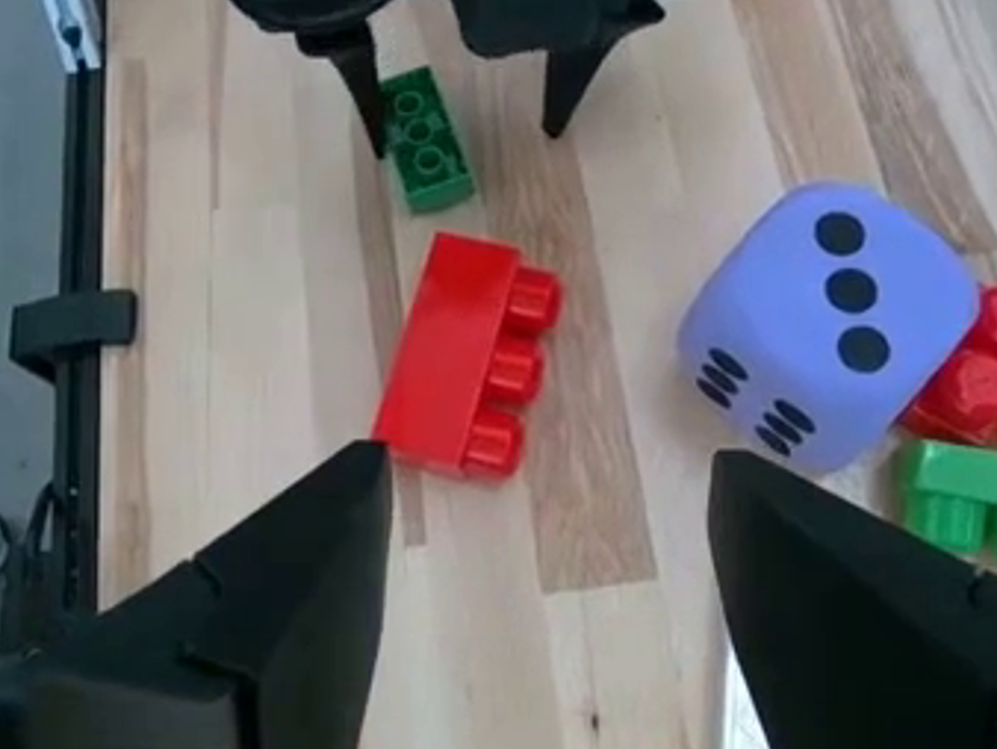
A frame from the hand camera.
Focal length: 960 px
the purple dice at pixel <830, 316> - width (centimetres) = 7.5
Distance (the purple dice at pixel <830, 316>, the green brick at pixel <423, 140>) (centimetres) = 19.7
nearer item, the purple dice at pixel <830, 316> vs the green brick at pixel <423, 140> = purple dice
